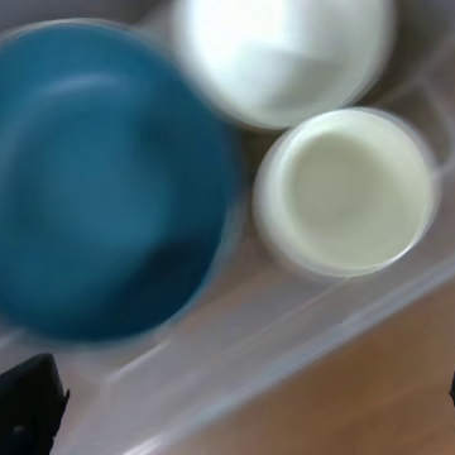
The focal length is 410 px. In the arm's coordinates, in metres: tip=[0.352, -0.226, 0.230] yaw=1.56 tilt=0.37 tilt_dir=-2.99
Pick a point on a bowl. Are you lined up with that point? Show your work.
Bowl: pixel (82, 176)
Spot straight below the gripper: (279, 243)
Error right in the picture: about -0.148 m
Error up in the picture: about 0.051 m
Picture right, in the arm's axes = (cos(yaw), sin(yaw)) = (cos(1.56), sin(1.56)) = (0.011, 1.000)
Picture up, in the arm's axes = (-sin(yaw), cos(yaw)) = (-1.000, 0.011)
Move = error right * picture right + error up * picture up = -0.148 * (0.011, 1.000) + 0.051 * (-1.000, 0.011) = (-0.053, -0.147) m
Goal = tip + move = (0.352, -0.226) + (-0.053, -0.147) = (0.299, -0.373) m
Length of the move = sqrt((-0.053)^2 + (-0.147)^2) = 0.156 m
Lined up (within 0.02 m)? 0.156 >= 0.02, so no
